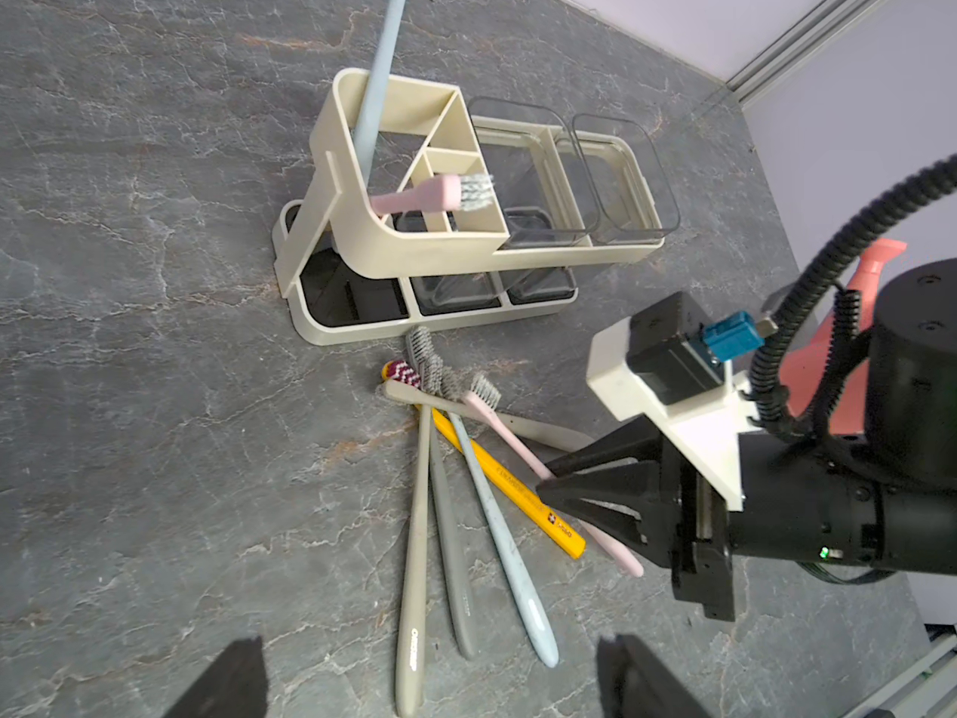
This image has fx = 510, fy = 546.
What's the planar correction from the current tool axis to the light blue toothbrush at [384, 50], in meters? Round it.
You'd move 0.02 metres left and 0.11 metres up.

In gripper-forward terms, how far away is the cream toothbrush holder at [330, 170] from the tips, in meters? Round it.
0.18 metres.

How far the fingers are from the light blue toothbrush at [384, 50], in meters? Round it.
0.22 metres away.

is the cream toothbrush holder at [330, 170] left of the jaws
yes

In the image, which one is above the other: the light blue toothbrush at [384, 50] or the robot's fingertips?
The light blue toothbrush at [384, 50] appears above the robot's fingertips in the image.

